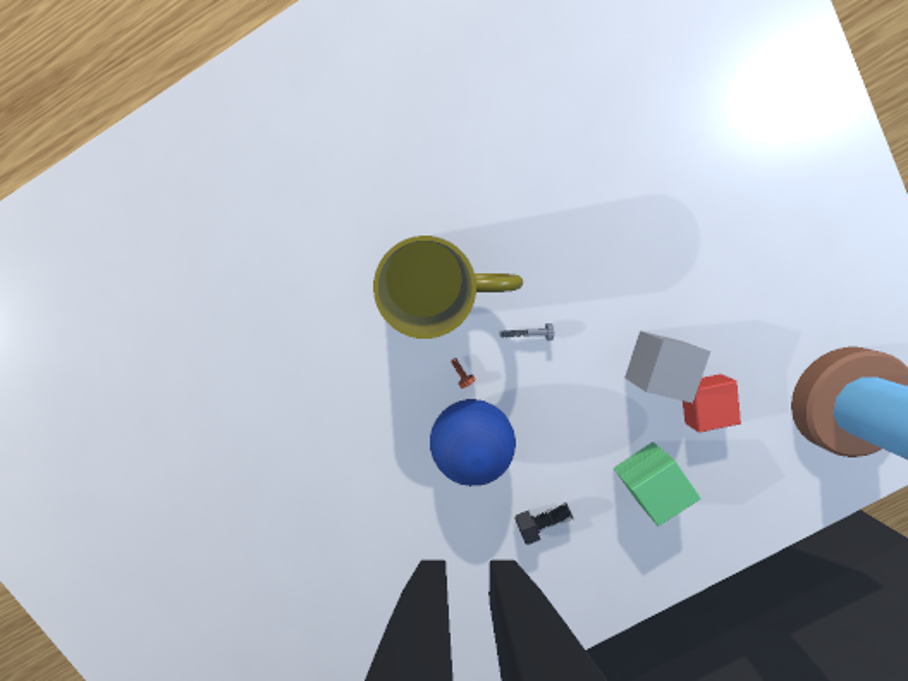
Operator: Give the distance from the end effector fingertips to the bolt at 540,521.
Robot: ~0.296 m
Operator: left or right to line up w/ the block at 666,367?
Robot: right
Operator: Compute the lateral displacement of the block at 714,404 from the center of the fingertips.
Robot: right 0.215 m
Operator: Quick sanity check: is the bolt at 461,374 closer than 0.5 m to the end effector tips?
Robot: yes
